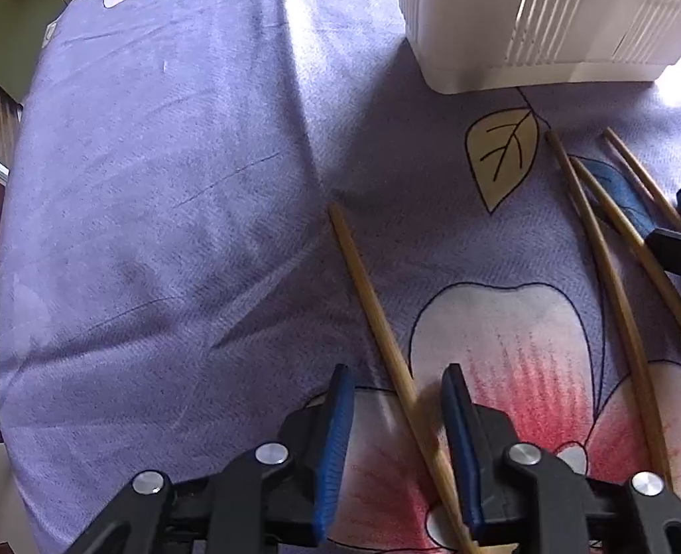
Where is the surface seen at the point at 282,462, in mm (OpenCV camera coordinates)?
(-13, 38, 79)

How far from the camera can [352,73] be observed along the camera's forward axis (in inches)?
6.49

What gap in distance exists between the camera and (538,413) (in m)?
0.119

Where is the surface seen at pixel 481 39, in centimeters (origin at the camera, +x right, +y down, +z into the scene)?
(4.8, -8.6, 12.2)

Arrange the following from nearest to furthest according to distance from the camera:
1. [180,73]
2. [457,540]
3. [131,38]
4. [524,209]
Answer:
[457,540], [524,209], [180,73], [131,38]

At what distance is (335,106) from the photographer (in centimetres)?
16.0

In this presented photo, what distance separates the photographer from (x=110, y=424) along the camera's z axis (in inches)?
5.42

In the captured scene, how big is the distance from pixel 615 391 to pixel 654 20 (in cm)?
15.1

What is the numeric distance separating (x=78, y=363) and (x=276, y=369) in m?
0.093

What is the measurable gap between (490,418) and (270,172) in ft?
0.391

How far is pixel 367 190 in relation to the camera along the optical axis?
14.8cm

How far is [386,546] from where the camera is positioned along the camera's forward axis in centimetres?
11.4

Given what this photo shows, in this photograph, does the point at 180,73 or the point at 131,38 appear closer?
the point at 180,73

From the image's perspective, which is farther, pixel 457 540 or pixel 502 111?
pixel 502 111

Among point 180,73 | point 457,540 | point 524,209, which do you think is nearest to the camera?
point 457,540

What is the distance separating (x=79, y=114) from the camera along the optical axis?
189mm

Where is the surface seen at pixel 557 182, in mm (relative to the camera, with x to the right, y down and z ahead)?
(83, -38, 140)

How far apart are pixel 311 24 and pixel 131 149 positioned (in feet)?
0.353

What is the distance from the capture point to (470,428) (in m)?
0.084

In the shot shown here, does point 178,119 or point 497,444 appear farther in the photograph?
point 178,119

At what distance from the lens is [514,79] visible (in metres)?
0.147

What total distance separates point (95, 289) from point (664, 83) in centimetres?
29.5

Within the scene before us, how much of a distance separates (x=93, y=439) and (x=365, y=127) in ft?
0.560
